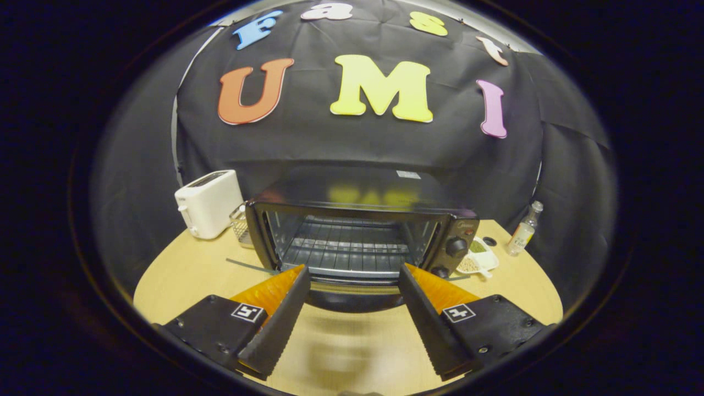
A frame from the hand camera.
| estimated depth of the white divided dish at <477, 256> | 359 millimetres |
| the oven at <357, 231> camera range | 414 millimetres |
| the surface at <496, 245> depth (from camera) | 412 millimetres |
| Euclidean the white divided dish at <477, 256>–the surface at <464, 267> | 70 millimetres |
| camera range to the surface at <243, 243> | 361 millimetres |
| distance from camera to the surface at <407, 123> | 539 millimetres |
